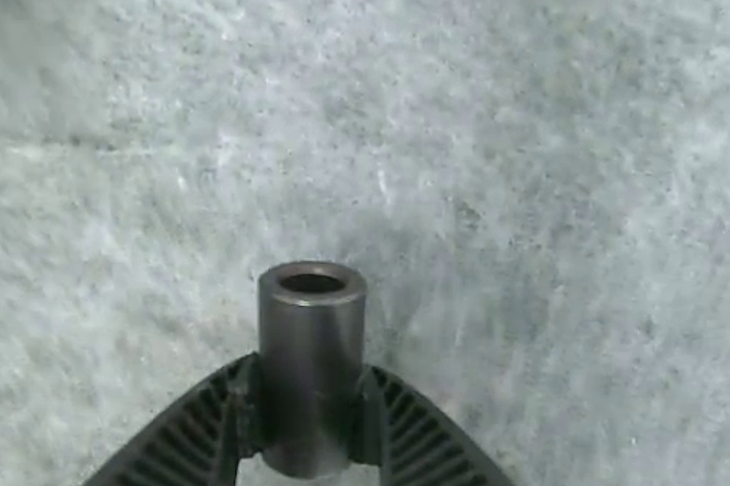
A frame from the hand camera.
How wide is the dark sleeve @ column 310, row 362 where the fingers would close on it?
1.9 cm.
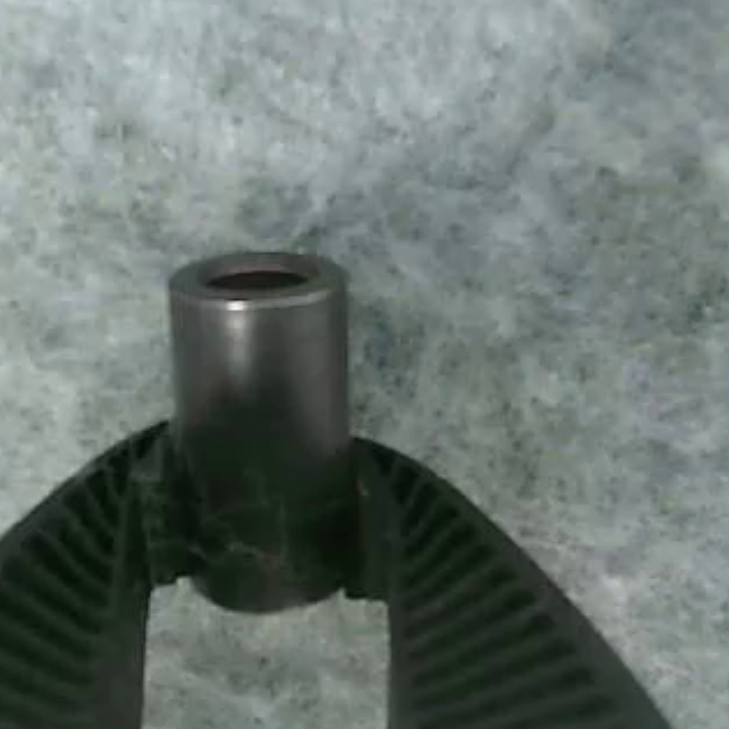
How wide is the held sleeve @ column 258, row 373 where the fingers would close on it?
1.9 cm.
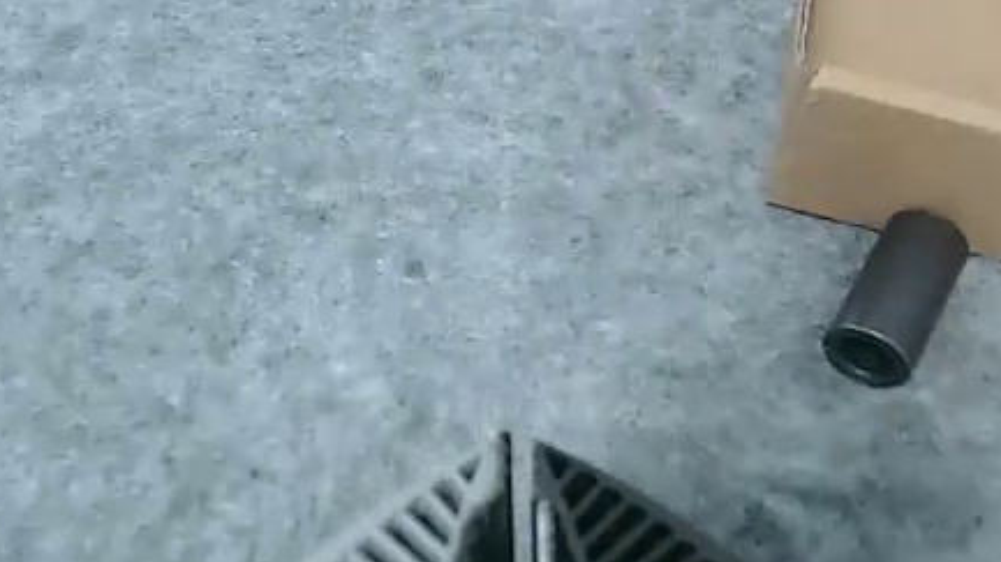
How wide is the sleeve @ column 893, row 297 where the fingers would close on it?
1.7 cm.
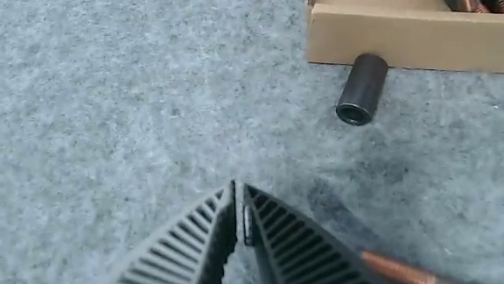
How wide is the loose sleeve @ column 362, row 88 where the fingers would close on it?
1.8 cm.
